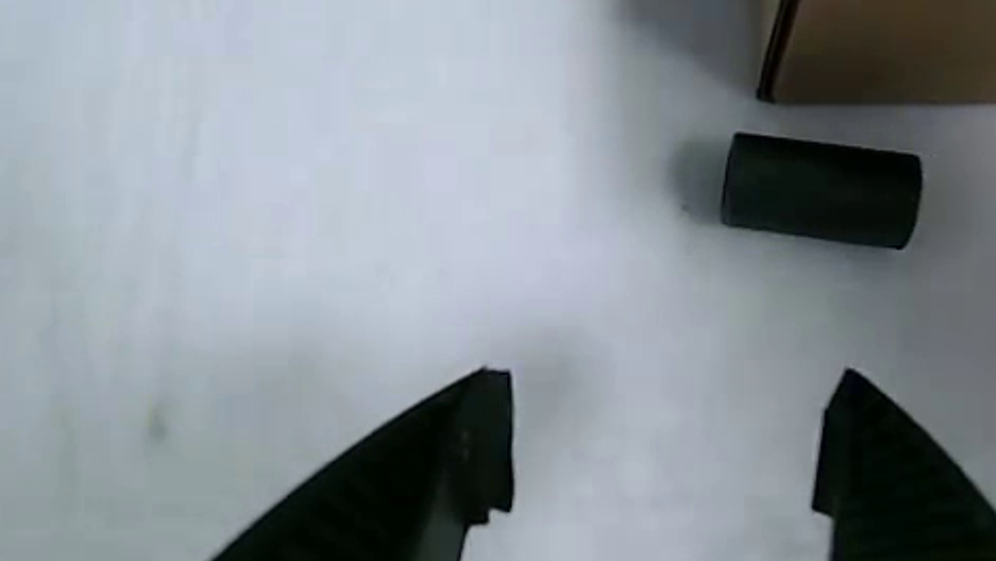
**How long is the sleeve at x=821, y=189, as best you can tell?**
35 mm

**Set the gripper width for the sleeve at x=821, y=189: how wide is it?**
18 mm

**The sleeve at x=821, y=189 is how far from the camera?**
178 mm

